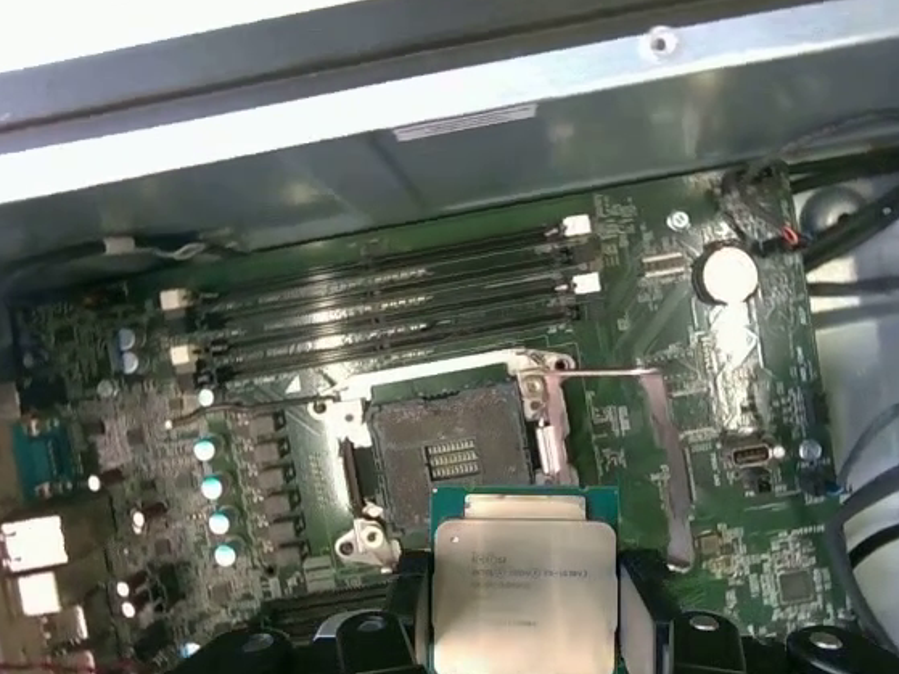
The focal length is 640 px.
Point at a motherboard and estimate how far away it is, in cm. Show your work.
Location: (730, 422)
Endpoints: (17, 468), (821, 397)
Size in the image = sqrt((821 - 17)^2 + (468 - 397)^2) = 807 px
Real size ≈ 30.5 cm
Depth = focal length * real size / size in the image = 640 * 30.5 / 807 = 24.2 cm
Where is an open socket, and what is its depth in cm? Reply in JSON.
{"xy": [449, 452], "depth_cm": 24.4}
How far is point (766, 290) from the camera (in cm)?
24.1
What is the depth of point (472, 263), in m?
0.241
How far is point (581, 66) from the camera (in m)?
0.092
